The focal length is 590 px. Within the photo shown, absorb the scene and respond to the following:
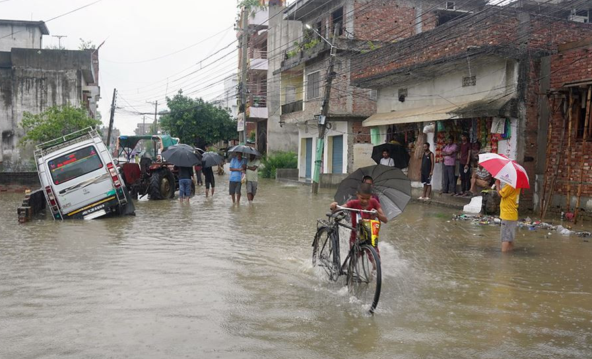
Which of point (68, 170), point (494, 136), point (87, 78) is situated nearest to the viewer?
point (68, 170)

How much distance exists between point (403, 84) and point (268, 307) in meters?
16.6

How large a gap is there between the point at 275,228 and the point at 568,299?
703 cm

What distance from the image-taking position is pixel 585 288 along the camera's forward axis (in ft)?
24.6

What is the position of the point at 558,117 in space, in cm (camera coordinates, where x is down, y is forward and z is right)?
(-155, 1492, 651)

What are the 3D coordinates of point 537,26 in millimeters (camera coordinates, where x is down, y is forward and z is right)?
(-3984, 15692, 6299)

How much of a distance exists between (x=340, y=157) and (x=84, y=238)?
1877 centimetres

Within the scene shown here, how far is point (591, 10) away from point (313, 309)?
2755cm

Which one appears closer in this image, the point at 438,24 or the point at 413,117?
the point at 413,117

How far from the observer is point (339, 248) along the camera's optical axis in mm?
7103

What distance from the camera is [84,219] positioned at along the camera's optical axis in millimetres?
13896

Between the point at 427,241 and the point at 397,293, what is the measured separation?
14.9 ft

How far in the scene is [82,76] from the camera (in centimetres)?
3274

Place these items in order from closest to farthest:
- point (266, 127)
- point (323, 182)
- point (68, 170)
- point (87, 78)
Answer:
point (68, 170) < point (323, 182) < point (87, 78) < point (266, 127)

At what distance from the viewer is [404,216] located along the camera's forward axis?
51.0 ft

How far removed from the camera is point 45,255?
9.34m

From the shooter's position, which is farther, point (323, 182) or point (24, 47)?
point (24, 47)

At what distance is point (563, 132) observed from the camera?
46.5ft

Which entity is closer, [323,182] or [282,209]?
[282,209]

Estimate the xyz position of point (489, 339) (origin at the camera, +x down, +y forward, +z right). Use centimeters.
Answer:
(144, 533, 174)

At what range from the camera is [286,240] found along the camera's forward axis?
11.2 metres

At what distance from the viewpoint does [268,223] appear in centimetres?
1369

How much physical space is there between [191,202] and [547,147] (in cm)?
1053
